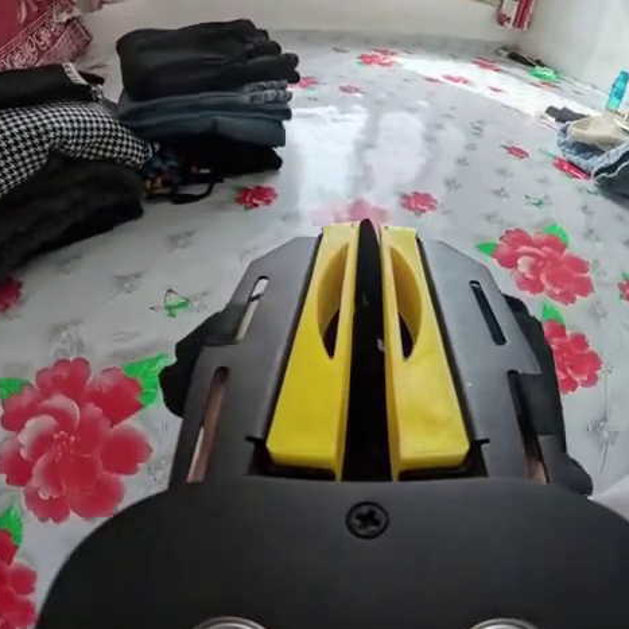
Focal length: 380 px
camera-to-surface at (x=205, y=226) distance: 72 centimetres
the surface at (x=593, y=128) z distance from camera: 99 centimetres
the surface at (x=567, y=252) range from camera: 71 centimetres
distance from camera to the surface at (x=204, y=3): 144 centimetres
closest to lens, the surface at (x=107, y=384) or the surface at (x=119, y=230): the surface at (x=107, y=384)
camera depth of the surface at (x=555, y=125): 125 centimetres
